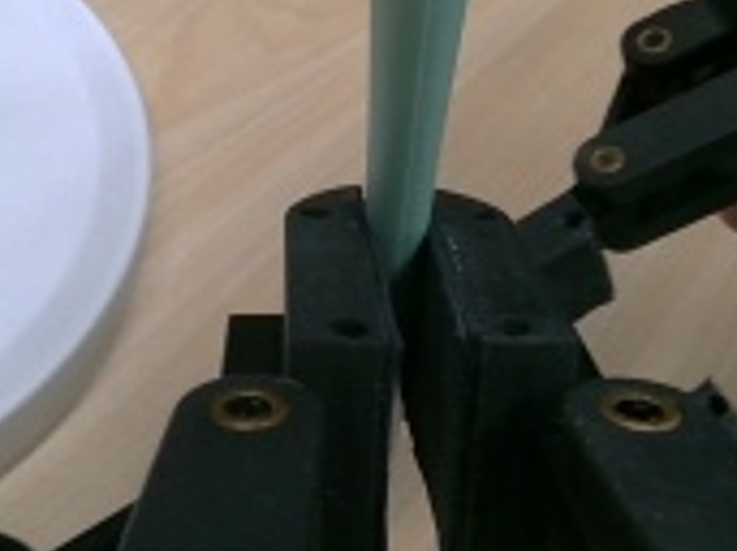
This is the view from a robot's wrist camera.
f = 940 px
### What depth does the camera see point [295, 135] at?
276 mm

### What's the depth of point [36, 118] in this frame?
240 mm

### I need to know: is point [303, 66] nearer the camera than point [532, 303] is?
No

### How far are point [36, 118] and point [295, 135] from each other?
74 mm

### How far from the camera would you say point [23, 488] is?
193 mm

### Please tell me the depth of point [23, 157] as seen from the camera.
231 mm

